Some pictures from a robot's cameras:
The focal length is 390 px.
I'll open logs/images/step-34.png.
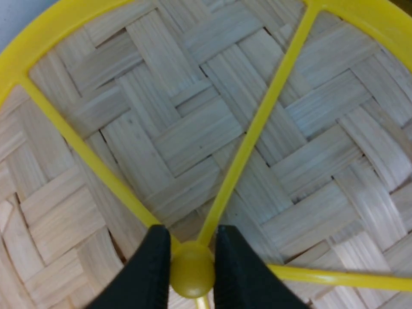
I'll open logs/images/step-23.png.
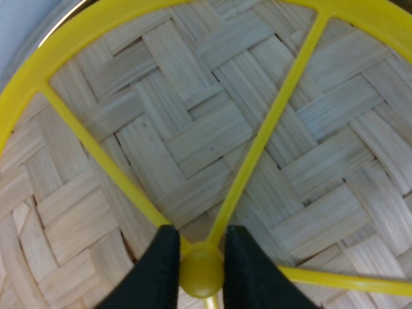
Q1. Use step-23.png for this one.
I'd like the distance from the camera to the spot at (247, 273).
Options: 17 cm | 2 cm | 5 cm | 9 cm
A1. 9 cm

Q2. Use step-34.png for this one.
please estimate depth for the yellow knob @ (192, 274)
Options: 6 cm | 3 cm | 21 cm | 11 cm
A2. 11 cm

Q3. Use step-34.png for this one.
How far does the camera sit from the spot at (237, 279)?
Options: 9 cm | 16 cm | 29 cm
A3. 9 cm

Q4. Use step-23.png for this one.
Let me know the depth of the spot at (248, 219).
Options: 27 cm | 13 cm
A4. 13 cm

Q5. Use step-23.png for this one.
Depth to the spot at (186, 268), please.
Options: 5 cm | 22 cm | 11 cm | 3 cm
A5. 11 cm

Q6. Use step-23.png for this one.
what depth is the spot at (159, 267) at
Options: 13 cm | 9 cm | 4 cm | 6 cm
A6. 9 cm

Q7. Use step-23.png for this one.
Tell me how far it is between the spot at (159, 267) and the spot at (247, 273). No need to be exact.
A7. 2 cm

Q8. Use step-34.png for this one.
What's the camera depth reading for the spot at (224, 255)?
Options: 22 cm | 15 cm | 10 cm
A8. 10 cm

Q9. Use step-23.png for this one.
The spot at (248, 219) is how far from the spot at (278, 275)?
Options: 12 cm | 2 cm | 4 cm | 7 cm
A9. 4 cm

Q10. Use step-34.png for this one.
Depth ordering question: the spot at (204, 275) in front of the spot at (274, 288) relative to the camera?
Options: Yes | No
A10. No

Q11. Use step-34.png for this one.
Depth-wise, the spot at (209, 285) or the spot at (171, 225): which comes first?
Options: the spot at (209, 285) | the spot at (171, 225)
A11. the spot at (209, 285)

